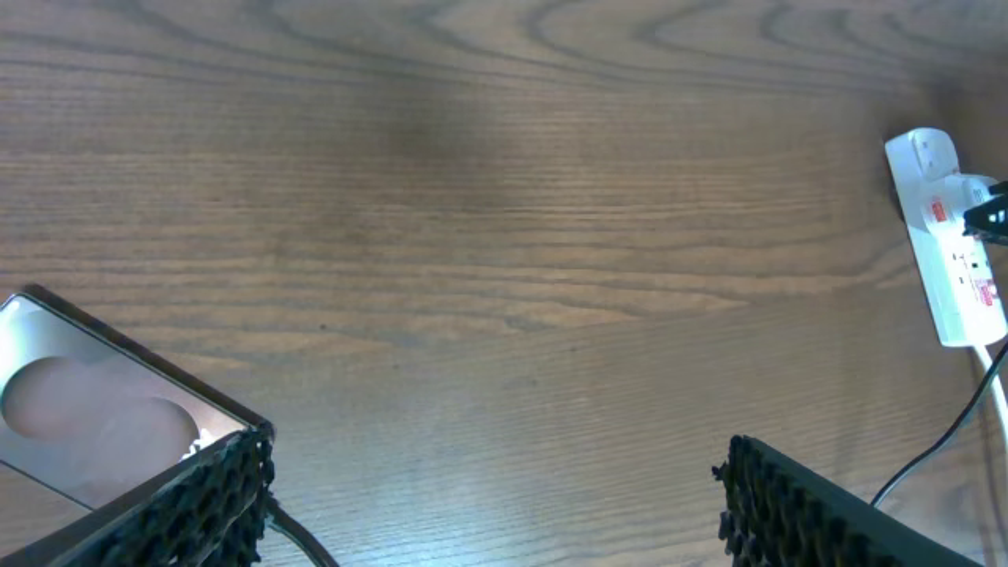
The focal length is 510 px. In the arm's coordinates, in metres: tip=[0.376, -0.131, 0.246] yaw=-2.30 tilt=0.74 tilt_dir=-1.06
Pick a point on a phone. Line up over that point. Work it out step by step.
Phone: pixel (111, 415)
Where the gripper would land: (396, 421)
Offset right in the picture ~ -0.160 m
Offset up in the picture ~ 0.003 m
Picture right, in the arm's axes = (cos(yaw), sin(yaw)) = (cos(-2.30), sin(-2.30)) = (-0.666, -0.746)
Picture up, in the arm's axes = (-sin(yaw), cos(yaw)) = (0.746, -0.666)
Move = offset right * picture right + offset up * picture up = -0.160 * (-0.666, -0.746) + 0.003 * (0.746, -0.666) = (0.109, 0.117) m
Target = tip + move = (0.376, -0.131) + (0.109, 0.117) = (0.485, -0.014) m
Distance to move = sqrt(0.109**2 + 0.117**2) = 0.160 m
Lined up before the move (within 0.02 m)? 0.160 >= 0.02, so no
